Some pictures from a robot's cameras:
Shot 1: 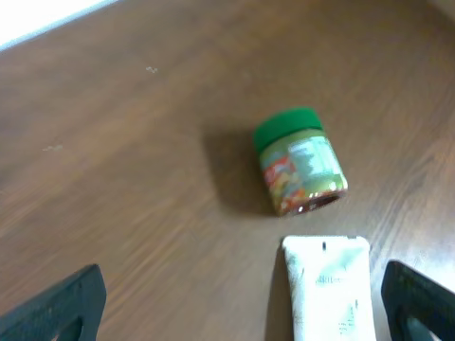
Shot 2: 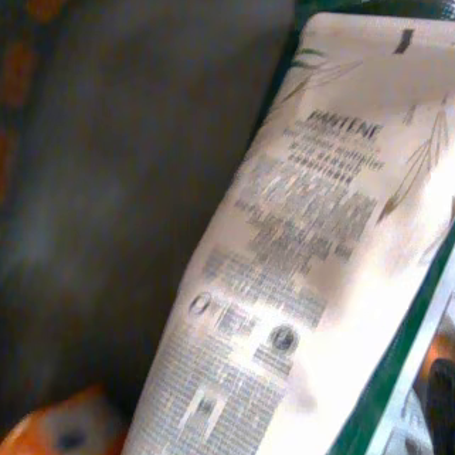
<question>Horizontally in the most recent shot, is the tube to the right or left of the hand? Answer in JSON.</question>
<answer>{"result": "right"}</answer>
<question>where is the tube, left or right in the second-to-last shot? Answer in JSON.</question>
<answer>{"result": "right"}</answer>
